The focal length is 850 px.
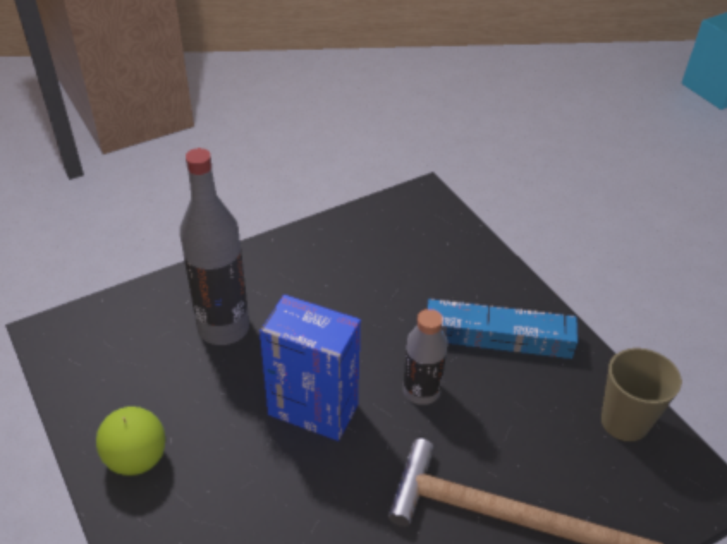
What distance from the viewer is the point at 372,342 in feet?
3.922

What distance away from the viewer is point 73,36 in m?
2.705

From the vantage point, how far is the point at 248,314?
3.932ft

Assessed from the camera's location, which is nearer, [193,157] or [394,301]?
[193,157]

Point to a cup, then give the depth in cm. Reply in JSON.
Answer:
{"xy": [643, 383], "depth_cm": 109.5}

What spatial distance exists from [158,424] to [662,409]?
0.611 meters

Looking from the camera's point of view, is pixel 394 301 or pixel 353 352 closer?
pixel 353 352

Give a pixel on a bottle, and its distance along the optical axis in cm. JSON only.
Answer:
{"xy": [425, 359], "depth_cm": 105.4}

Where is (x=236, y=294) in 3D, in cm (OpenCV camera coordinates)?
(-17.2, 3.0, 113.2)

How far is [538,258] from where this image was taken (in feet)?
8.840

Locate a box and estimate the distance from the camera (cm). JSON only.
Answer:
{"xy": [311, 366], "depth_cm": 98.9}

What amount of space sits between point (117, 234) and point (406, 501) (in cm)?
198.6

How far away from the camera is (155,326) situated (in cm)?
120.7

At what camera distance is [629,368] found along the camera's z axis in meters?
1.086

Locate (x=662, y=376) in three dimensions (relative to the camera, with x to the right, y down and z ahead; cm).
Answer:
(37.4, 13.2, 106.9)

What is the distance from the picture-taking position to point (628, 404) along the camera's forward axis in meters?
1.026

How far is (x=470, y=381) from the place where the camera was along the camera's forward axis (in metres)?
1.149

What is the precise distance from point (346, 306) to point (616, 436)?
0.415 meters

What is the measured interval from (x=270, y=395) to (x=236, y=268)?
174 mm
